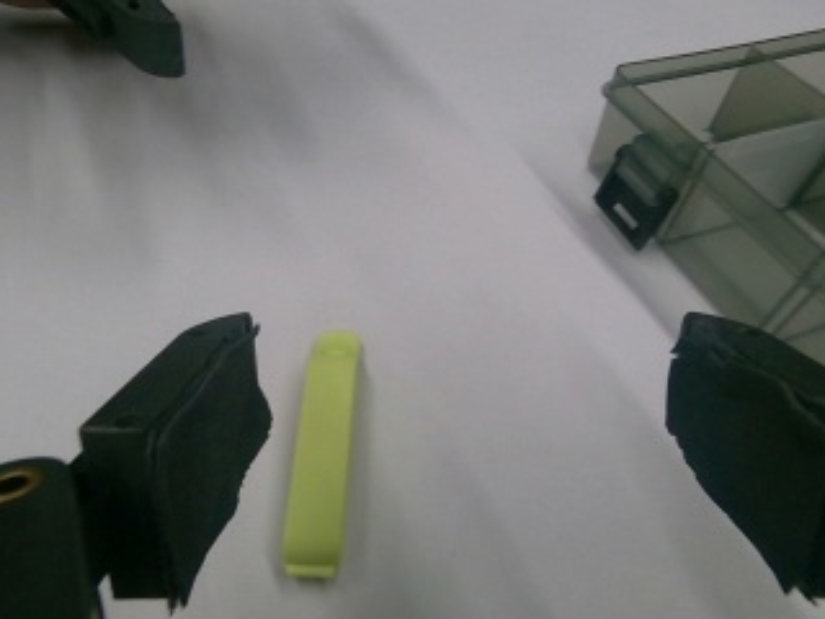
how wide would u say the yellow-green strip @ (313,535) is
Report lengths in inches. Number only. 0.5
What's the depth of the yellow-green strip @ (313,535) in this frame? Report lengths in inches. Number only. 4.9
